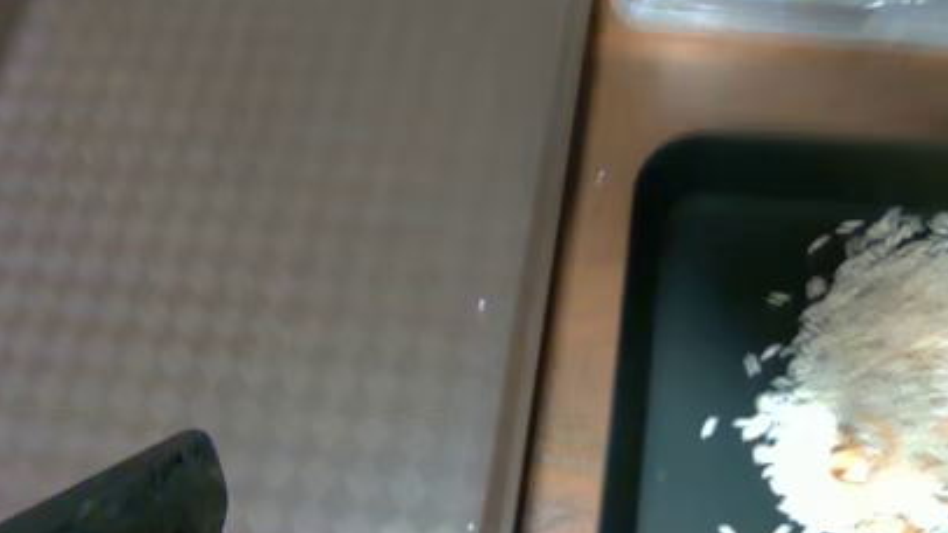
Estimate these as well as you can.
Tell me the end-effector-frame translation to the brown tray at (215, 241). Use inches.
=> 6.2 inches to the left, 2.6 inches down, 8.4 inches forward.
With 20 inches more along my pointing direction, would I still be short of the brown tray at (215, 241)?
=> No.
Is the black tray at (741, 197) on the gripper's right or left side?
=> Right.
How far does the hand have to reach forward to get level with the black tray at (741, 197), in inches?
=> 7.9 inches.
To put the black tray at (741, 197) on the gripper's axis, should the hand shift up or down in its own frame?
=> Down.
